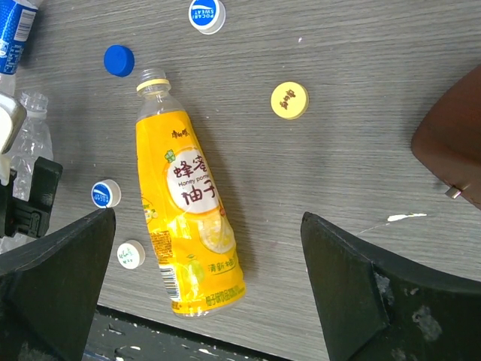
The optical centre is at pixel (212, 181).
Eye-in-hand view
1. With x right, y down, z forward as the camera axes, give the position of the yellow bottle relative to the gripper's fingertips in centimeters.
(-1.7, 1.6, 11.9)
